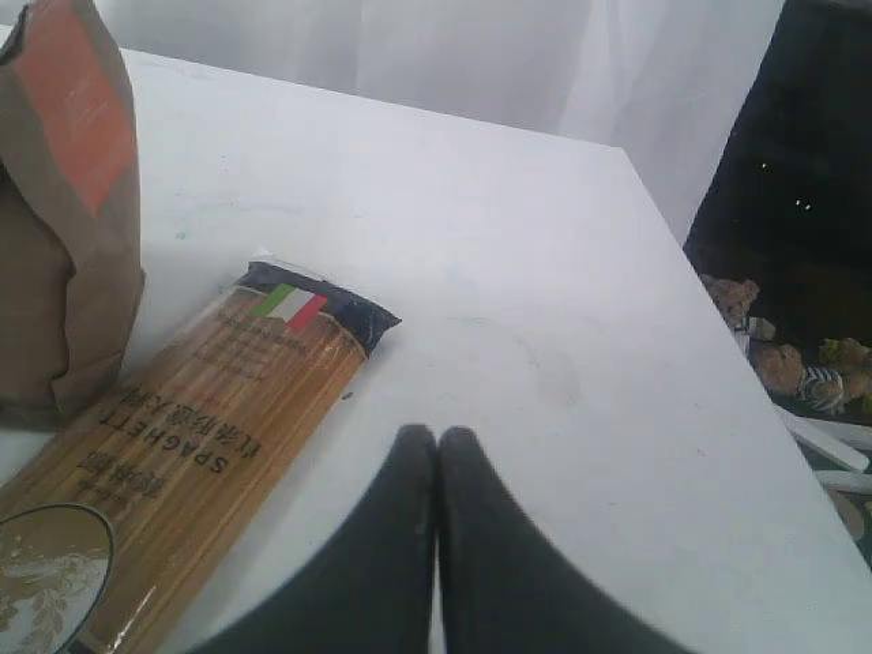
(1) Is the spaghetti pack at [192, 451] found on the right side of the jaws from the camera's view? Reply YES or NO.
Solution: NO
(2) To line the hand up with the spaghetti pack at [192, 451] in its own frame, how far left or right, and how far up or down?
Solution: left 9.4 cm, then down 8.0 cm
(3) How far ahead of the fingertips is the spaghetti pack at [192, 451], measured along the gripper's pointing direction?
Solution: ~13.1 cm
